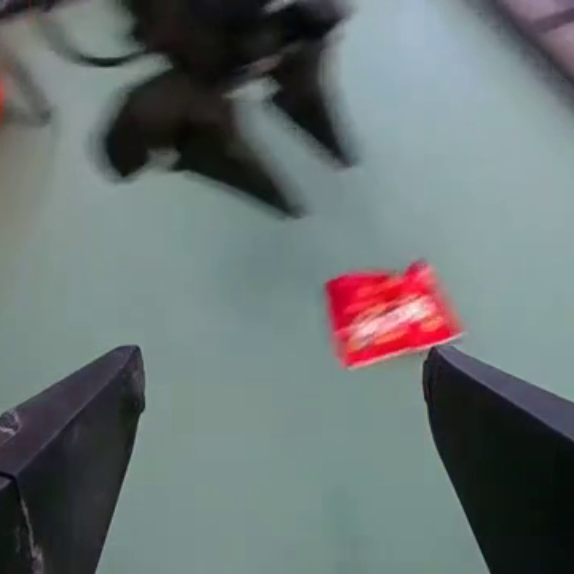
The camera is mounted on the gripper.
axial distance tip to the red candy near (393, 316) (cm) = 25
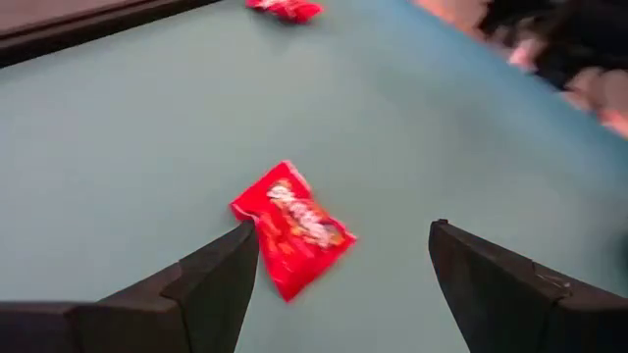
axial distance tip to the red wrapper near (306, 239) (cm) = 10
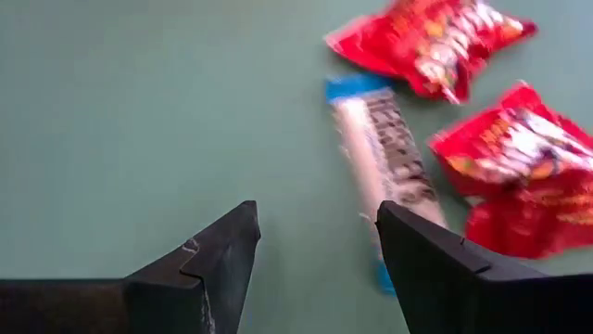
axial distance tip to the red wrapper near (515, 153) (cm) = 1
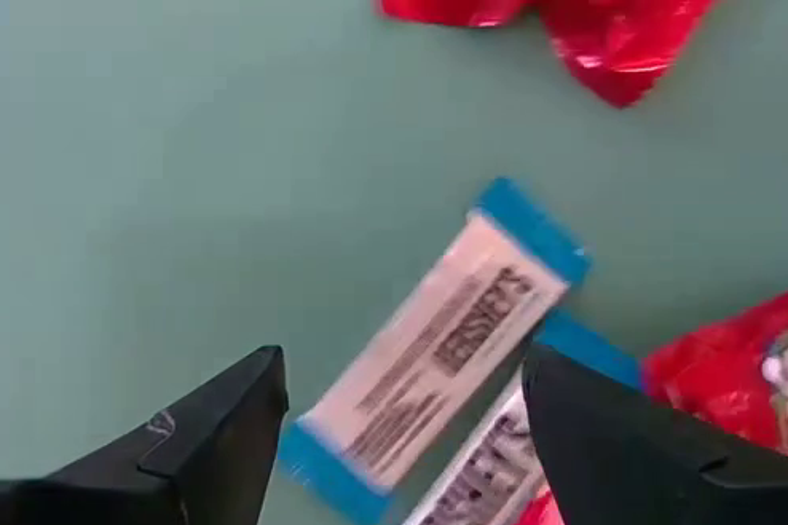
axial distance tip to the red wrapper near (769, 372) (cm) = 2
